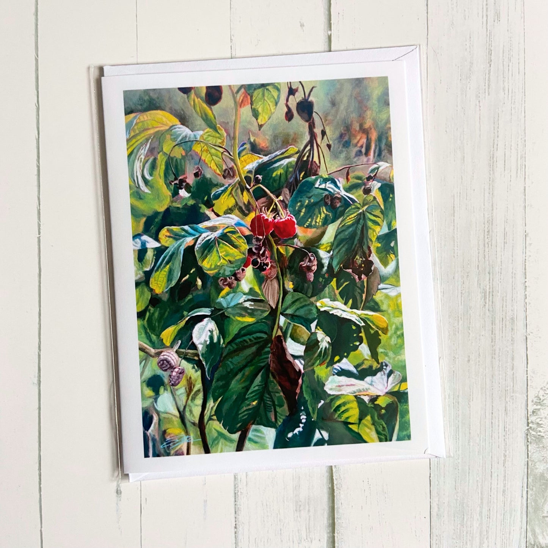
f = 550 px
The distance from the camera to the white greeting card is 7.6 inches.
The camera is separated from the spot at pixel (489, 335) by 7.8 inches.
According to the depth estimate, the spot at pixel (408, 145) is 7.7 inches from the camera.
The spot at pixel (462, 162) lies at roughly 7.8 inches from the camera.
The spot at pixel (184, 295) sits 7.6 inches from the camera.
